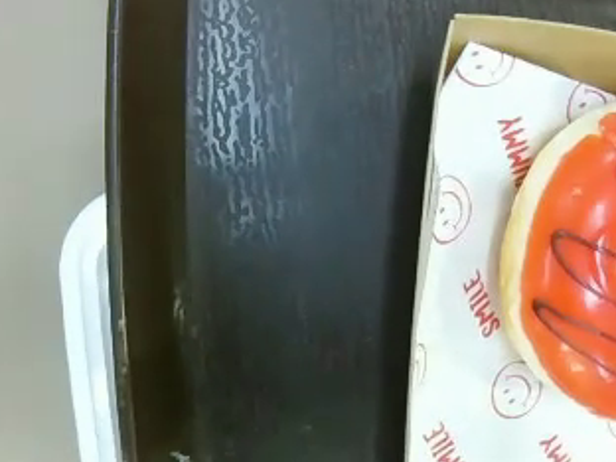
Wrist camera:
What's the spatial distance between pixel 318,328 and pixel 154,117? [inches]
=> Straight line: 2.9 in.
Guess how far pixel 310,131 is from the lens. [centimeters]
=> It's 19.3 cm away.
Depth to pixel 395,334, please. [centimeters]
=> Somewhere near 20.2 cm.
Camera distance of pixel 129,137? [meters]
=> That's 0.164 m.
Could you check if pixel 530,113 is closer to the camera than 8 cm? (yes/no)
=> no
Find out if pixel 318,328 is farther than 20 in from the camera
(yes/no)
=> no
